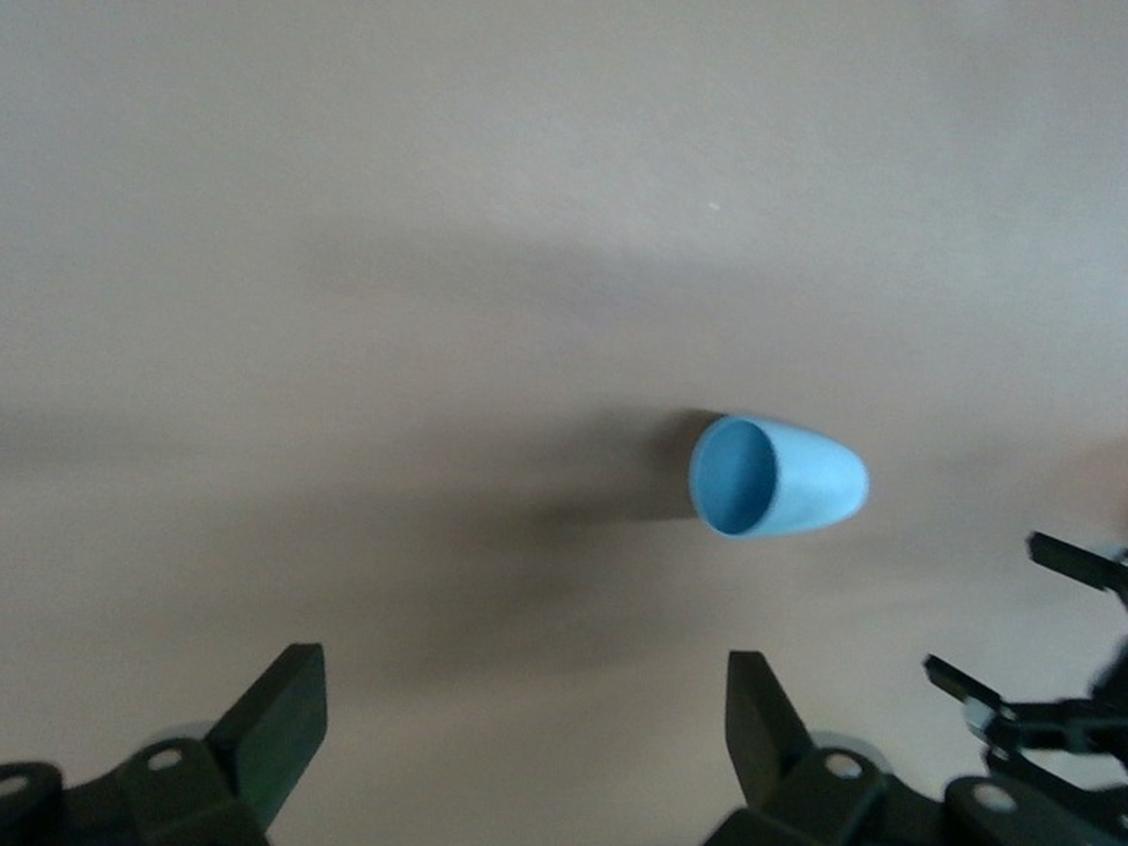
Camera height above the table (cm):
35.2
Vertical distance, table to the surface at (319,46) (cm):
0.0
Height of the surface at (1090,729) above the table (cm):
19.9
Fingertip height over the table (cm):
22.7
